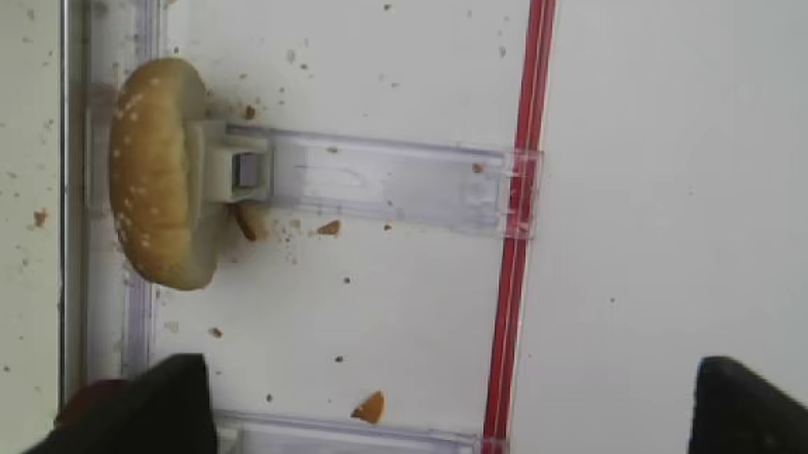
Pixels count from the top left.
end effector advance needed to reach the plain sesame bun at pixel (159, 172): 11.1 centimetres
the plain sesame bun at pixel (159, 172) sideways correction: 9.2 centimetres to the left
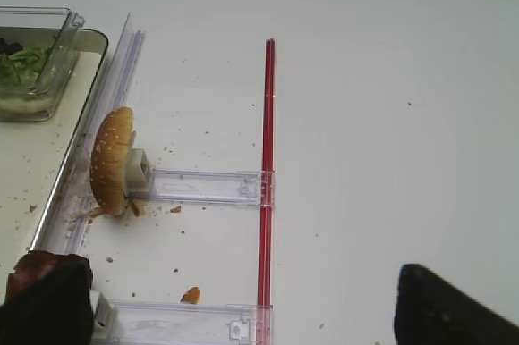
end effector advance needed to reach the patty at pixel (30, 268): 15.3 centimetres
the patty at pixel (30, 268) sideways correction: 14.1 centimetres to the left
